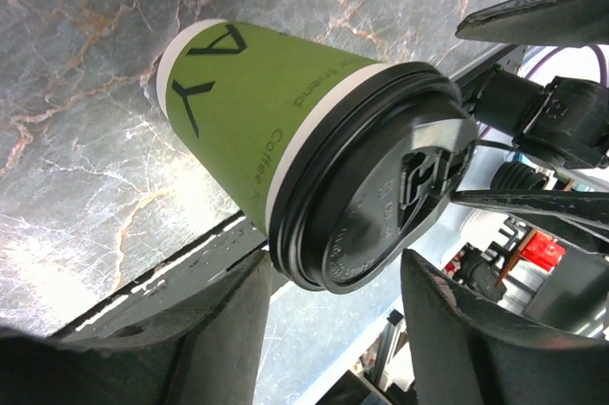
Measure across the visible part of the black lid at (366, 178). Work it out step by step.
Physical span ≈ 7.9 cm
Endpoints: (285, 273), (450, 83)
Span in the image = √((450 - 285)² + (273 - 83)²) = 252 px
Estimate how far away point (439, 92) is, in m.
0.115
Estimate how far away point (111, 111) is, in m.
0.160
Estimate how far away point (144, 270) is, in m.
0.223
